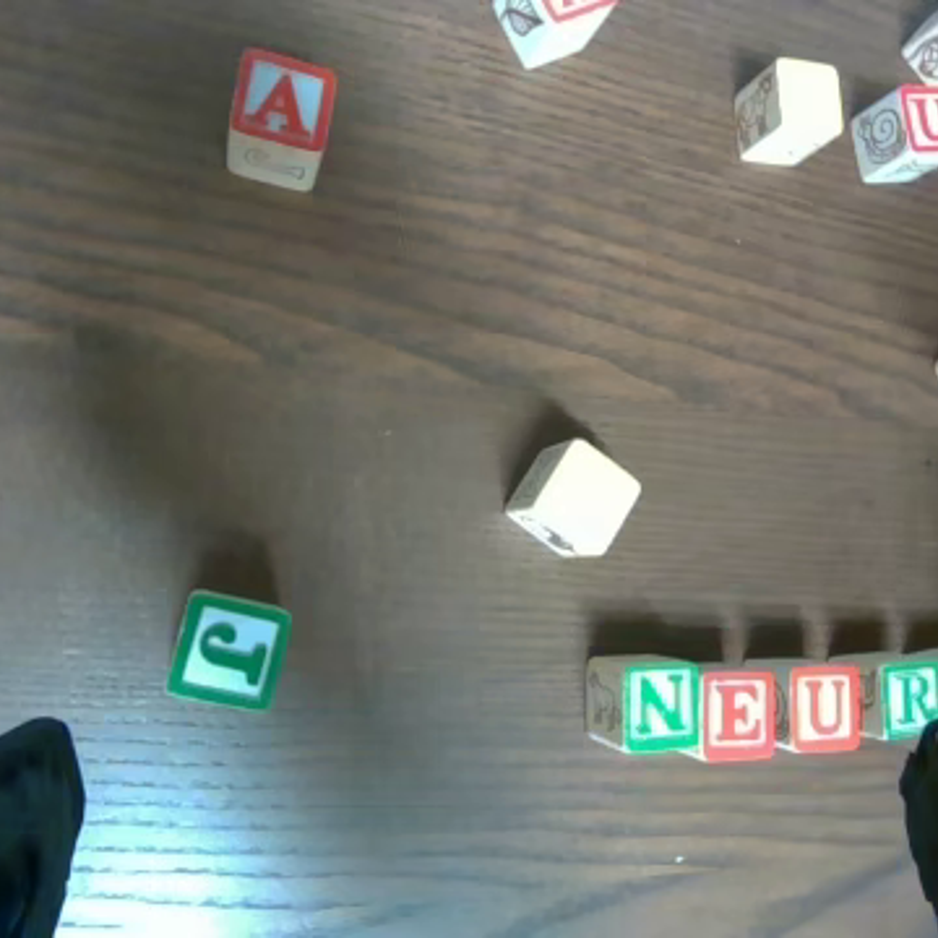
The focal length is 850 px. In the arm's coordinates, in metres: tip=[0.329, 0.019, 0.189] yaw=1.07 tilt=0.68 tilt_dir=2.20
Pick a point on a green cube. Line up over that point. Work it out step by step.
Green cube: at (233, 637)
Spot straight below the gripper: (286, 653)
Error right in the image: about -0.019 m
Error up in the image: about 0.007 m
Image right, in the arm's axes = (cos(yaw), sin(yaw)) = (cos(1.07), sin(1.07)) = (0.480, 0.877)
Image up, in the arm's axes = (-sin(yaw), cos(yaw)) = (-0.877, 0.480)
Move = error right * image right + error up * image up = -0.019 * (0.480, 0.877) + 0.007 * (-0.877, 0.480) = (-0.015, -0.013) m
Goal = tip + move = (0.329, 0.019) + (-0.015, -0.013) = (0.314, 0.006) m
Distance to move = sqrt((-0.015)^2 + (-0.013)^2) = 0.01985 m
Already lined up (within 0.02 m)? 0.01985 < 0.02, so yes
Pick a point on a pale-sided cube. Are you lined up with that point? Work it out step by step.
Pale-sided cube: at (788, 105)
Spot straight below the gripper: (286, 653)
Error right in the image: about 0.181 m
Error up in the image: about 0.213 m
Image right, in the arm's axes = (cos(yaw), sin(yaw)) = (cos(1.07), sin(1.07)) = (0.480, 0.877)
Image up, in the arm's axes = (-sin(yaw), cos(yaw)) = (-0.877, 0.480)
Move = error right * image right + error up * image up = 0.181 * (0.480, 0.877) + 0.213 * (-0.877, 0.480) = (-0.100, 0.261) m
Goal = tip + move = (0.329, 0.019) + (-0.100, 0.261) = (0.229, 0.280) m
Distance to move = sqrt((-0.100)^2 + 0.261^2) = 0.280 m
Lined up (within 0.02 m)? 0.280 >= 0.02, so no
